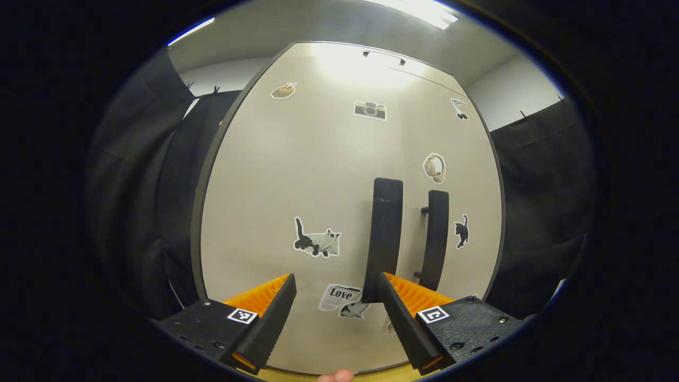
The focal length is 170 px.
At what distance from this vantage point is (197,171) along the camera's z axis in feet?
1.907

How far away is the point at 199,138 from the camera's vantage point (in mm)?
596

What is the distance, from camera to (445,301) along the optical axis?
0.076m

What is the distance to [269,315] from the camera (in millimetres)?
73

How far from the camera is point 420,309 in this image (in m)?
0.075

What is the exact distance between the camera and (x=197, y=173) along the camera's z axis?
58.0 cm

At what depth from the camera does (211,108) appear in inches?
24.88
